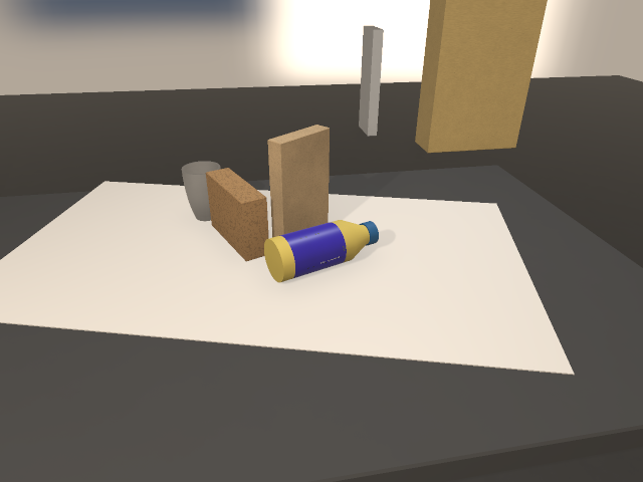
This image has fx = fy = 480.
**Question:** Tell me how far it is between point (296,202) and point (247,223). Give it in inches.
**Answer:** ~3 inches

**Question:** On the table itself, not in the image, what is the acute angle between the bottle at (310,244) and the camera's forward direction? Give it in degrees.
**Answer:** ~59 degrees

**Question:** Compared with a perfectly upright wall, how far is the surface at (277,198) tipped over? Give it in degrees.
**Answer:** ~0 degrees

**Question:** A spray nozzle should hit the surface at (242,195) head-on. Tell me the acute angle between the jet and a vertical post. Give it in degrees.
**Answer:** ~1 degree

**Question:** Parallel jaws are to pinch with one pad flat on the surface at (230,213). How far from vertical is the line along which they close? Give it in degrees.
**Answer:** ~90 degrees

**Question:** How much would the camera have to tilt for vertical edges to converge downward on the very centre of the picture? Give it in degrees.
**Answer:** ~60 degrees

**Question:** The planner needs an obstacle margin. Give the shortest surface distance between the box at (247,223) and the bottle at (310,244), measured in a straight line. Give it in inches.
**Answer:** ~1 inch

